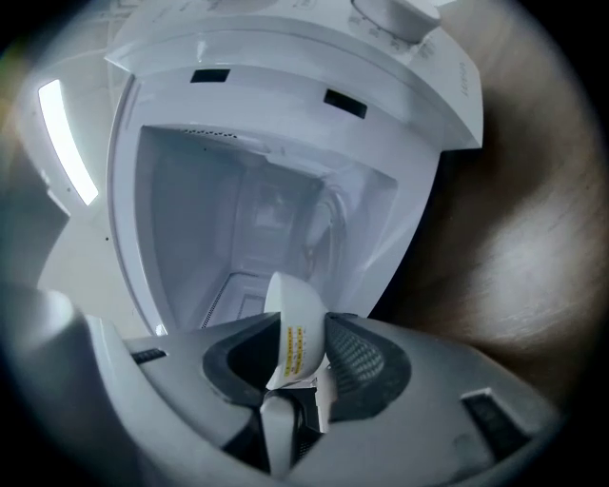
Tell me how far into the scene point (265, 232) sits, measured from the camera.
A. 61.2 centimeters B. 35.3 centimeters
B
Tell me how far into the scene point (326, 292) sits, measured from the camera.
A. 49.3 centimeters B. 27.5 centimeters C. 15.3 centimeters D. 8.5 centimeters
C
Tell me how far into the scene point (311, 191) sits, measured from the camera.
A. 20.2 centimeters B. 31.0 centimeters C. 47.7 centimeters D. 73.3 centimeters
B
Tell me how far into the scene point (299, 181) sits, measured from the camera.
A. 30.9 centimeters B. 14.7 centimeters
A
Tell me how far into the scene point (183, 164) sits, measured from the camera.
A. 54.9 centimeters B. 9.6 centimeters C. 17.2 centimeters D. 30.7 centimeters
B
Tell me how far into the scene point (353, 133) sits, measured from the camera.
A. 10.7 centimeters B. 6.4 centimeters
B
